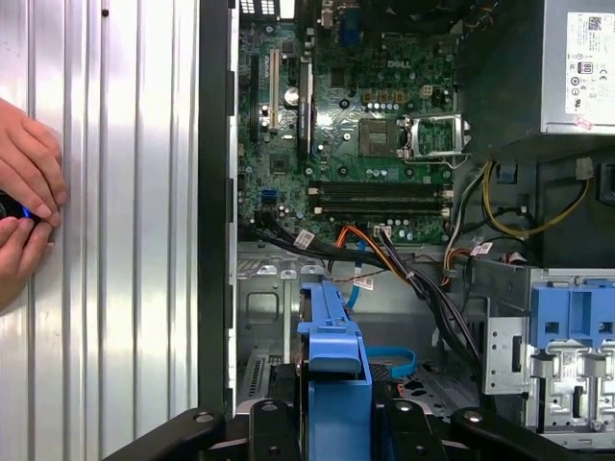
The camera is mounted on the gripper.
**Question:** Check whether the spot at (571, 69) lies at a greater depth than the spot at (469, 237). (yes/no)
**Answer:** no

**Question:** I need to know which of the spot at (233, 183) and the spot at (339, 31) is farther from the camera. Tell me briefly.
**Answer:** The more distant is the spot at (339, 31).

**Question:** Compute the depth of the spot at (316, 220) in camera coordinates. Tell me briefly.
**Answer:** Its depth is about 428 millimetres.

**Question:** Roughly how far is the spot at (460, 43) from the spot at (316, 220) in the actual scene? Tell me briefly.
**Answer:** About 260 millimetres.

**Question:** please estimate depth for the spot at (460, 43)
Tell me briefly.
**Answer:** It's roughly 429 millimetres from the lens.

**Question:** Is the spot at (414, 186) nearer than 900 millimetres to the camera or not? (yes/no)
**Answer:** yes

